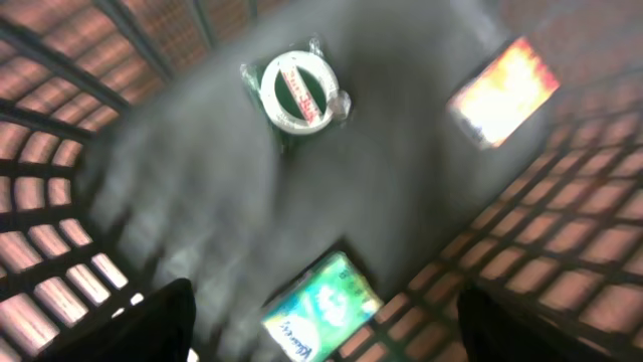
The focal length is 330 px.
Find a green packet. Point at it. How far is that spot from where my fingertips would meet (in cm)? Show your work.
Where the fingertips would meet: at (320, 297), depth ≈ 9.5 cm
Green packet: at (319, 313), depth ≈ 23.0 cm
Forward = object depth - fingertip depth = 23.0 - 9.5 = 13.5 cm
Right of the fingertips ≈ -0.2 cm
Down from the fingertips ≈ 5.9 cm
Total distance = sqrt(forward^2 + right^2 + down^2) = sqrt(13.5^2 + (-0.2)^2 + 5.9^2) = 14.7 cm
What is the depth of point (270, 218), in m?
0.254
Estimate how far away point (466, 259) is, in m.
0.236
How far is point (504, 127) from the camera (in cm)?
26.1
